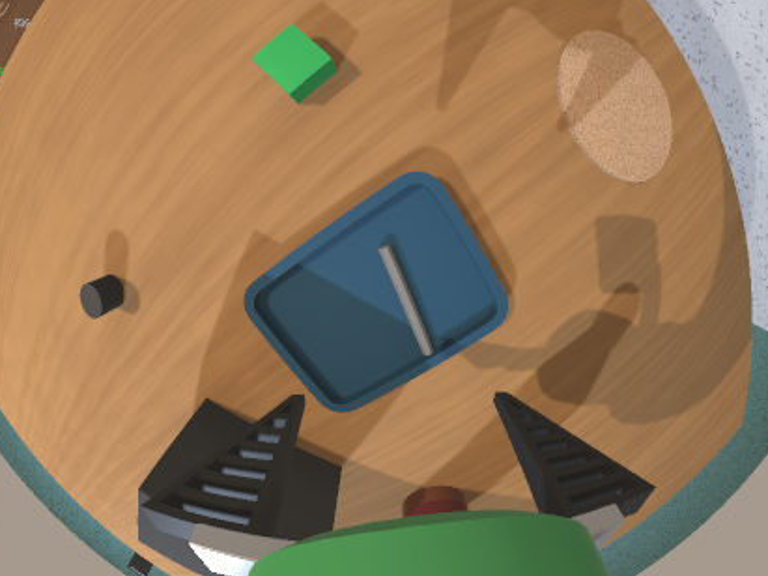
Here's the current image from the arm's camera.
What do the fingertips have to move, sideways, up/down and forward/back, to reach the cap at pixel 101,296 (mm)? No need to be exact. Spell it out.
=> one hundred eighty-six millimetres left / eleven millimetres up / sixty-six millimetres forward
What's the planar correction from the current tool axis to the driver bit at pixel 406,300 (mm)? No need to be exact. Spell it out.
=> eight millimetres right / eight millimetres up
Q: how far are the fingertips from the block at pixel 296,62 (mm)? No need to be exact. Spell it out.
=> one hundred fifty-five millimetres
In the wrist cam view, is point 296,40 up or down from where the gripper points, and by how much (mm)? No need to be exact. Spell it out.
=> one hundred forty-three millimetres up
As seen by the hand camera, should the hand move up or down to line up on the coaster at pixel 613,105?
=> up
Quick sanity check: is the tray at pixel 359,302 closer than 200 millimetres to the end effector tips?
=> yes
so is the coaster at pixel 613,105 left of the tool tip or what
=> no
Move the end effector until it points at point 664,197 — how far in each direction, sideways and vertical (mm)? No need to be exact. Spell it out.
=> one hundred ninety-three millimetres right / eighty-one millimetres up
